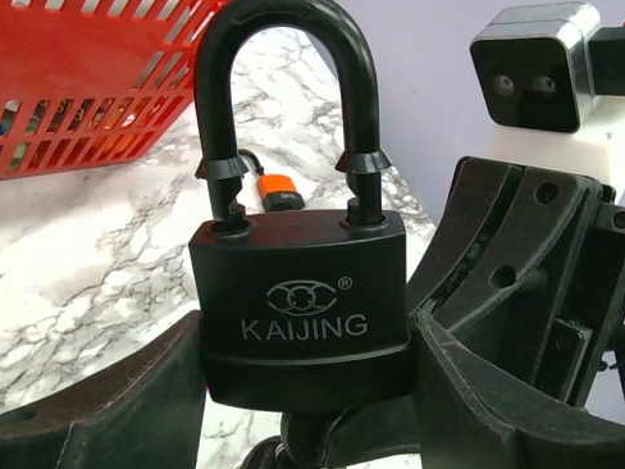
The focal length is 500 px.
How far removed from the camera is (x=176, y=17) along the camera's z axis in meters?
0.316

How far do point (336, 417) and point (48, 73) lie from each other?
27.6 centimetres

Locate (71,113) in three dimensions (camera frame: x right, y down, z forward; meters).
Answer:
(-0.166, -0.083, 0.356)

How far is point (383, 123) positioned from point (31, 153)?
1.797 feet

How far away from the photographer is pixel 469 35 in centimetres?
69.7

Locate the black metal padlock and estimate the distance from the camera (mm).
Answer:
[301, 315], 121 mm

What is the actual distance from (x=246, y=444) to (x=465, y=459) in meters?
0.355

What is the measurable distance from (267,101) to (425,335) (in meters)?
0.579

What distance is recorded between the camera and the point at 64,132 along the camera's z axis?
372mm

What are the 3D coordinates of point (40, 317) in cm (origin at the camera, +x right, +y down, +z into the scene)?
(-19.6, 6.0, 36.5)

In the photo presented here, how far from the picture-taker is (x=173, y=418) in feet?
0.357

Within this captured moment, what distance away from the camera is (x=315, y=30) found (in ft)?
0.363

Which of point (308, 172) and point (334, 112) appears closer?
point (308, 172)

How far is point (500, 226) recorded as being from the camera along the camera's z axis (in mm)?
182

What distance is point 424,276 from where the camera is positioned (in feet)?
0.590

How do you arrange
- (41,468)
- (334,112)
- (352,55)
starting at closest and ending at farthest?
(41,468)
(352,55)
(334,112)

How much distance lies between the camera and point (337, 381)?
125 mm

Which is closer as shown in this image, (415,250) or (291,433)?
(291,433)
